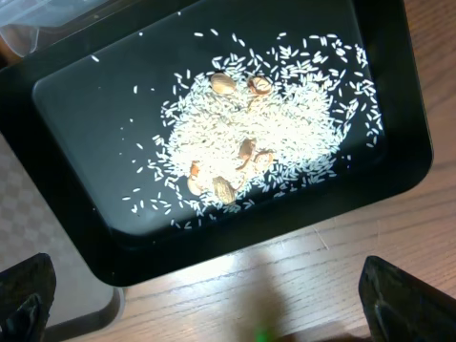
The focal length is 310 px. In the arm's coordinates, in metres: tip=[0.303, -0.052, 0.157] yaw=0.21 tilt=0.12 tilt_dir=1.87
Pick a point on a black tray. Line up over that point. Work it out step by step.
Black tray: at (63, 99)
Spot straight below the gripper: (206, 150)
Gap right in the image ≈ -0.113 m
Gap up in the image ≈ 0.039 m
Image right, in the arm's axes = (cos(yaw), sin(yaw)) = (cos(0.21), sin(0.21)) = (0.978, 0.208)
Image up, in the arm's axes = (-sin(yaw), cos(yaw)) = (-0.208, 0.978)
Move = gap right · image right + gap up · image up = -0.113 · (0.978, 0.208) + 0.039 · (-0.208, 0.978) = (-0.119, 0.015) m
Target = tip + move = (0.303, -0.052) + (-0.119, 0.015) = (0.184, -0.037) m
Distance to move = √((-0.119)² + 0.015²) = 0.120 m
Lined up to begin with (within 0.02 m)? 0.120 ≥ 0.02, so no
